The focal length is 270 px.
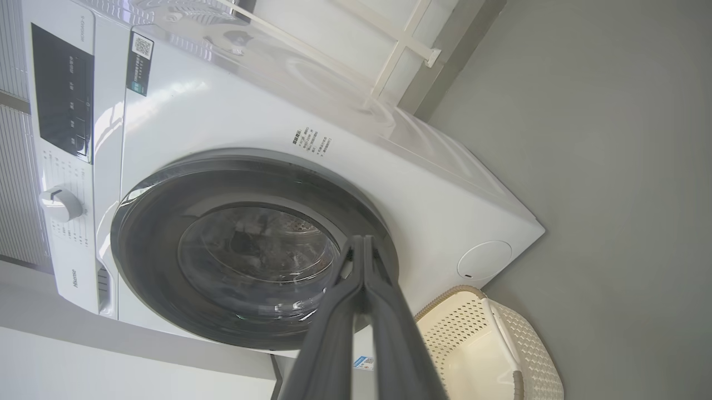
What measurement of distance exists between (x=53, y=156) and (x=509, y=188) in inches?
31.81

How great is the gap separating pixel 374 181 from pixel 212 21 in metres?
0.40

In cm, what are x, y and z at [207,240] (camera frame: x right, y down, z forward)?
(-25.7, 7.0, 46.9)

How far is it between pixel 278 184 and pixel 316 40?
875mm

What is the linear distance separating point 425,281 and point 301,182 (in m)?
0.33

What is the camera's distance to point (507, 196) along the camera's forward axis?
494mm

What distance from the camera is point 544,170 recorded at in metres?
0.54

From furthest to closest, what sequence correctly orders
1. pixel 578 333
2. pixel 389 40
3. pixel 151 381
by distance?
pixel 151 381 > pixel 389 40 > pixel 578 333

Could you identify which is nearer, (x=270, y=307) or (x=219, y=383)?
(x=270, y=307)

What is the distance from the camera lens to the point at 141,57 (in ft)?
0.96

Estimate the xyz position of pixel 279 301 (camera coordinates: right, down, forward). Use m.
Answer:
(-0.161, 0.216, 0.576)

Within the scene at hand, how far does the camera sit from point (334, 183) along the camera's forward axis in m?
0.36

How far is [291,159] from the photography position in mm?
355

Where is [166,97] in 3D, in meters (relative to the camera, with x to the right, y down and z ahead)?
(-0.227, -0.124, 0.318)

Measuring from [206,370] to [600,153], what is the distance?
1921mm

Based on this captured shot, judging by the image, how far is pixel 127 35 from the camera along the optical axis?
0.919 feet

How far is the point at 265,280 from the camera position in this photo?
55.6 cm

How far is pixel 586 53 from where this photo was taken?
1.781 ft

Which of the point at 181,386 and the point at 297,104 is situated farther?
the point at 181,386

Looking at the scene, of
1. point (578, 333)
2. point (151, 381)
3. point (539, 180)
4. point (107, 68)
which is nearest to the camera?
point (107, 68)

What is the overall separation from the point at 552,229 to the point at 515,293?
13.5cm

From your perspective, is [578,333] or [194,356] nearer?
[578,333]

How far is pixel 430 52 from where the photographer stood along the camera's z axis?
1036 mm
